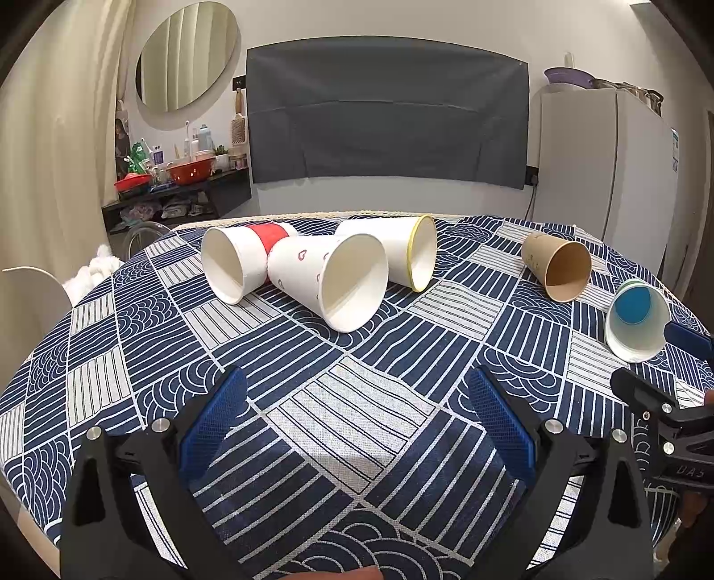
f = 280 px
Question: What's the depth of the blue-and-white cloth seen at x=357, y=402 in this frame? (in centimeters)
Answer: 15 cm.

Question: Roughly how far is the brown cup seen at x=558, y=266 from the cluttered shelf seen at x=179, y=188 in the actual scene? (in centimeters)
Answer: 100 cm.

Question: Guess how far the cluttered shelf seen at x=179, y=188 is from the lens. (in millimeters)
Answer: 727 mm.

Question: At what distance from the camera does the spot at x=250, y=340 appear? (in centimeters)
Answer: 20 cm.

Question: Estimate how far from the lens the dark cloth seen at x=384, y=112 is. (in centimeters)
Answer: 87 cm.

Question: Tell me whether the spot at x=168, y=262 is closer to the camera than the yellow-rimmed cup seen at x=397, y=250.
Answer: No.

